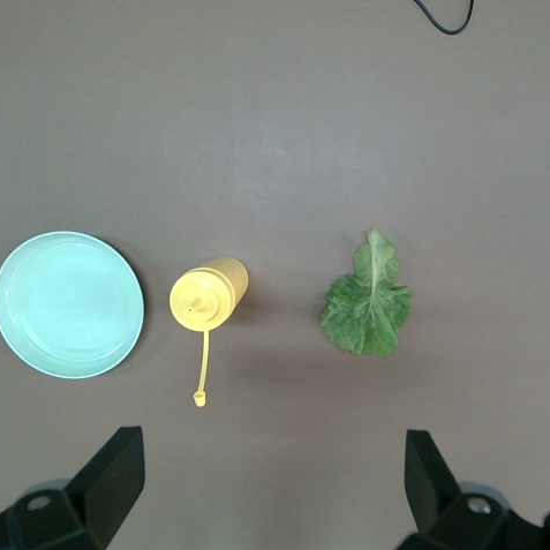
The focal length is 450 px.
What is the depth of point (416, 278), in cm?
60.6
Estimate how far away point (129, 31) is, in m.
0.56
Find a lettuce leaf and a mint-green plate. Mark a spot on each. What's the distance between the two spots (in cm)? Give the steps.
Lettuce leaf: pixel (363, 316), depth ≈ 59.6 cm
Mint-green plate: pixel (68, 302), depth ≈ 60.1 cm
Gap in the image plane ≈ 39.9 cm
Depth gap = 60.1 - 59.6 = 0.5 cm
Straight-line distance = √(gap in the image plane² + depth gap²) = √(39.9² + 0.5²) = 39.9 cm
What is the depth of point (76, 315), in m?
0.60
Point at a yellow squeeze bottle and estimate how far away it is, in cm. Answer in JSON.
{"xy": [206, 294], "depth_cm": 43.6}
